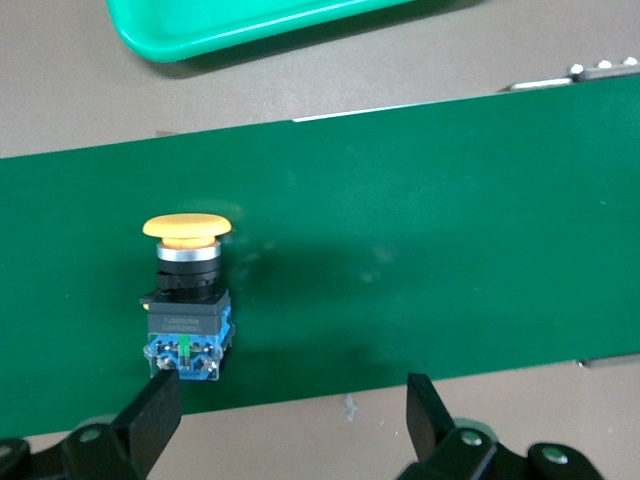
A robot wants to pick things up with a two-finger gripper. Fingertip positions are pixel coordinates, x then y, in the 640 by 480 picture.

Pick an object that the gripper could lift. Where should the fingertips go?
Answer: [[135, 299], [251, 297]]

